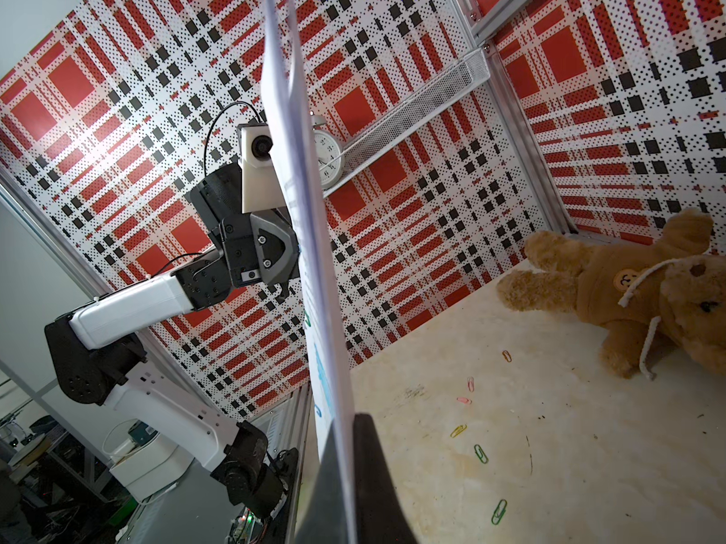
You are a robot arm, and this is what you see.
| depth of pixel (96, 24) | 0.587 m |
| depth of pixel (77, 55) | 0.601 m |
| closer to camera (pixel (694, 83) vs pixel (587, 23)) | pixel (694, 83) |
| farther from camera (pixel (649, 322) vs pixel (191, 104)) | pixel (191, 104) |
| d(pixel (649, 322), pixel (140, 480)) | 1.172 m |
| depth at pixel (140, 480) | 0.831 m |
